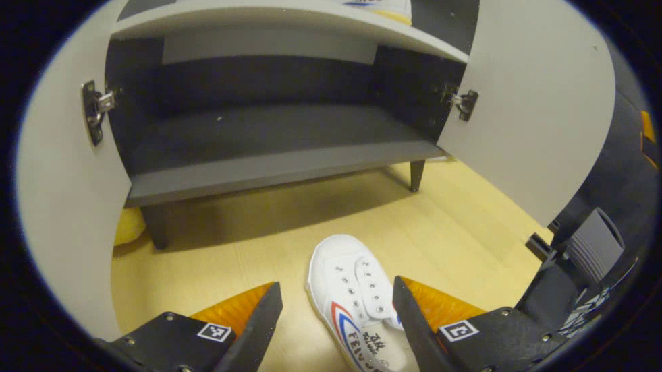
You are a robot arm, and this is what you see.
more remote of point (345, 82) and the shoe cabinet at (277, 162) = point (345, 82)
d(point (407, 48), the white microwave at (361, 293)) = white microwave not visible
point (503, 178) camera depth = 26.1 centimetres
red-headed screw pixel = not in view
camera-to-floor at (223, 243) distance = 27.3 centimetres
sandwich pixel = no sandwich in this image
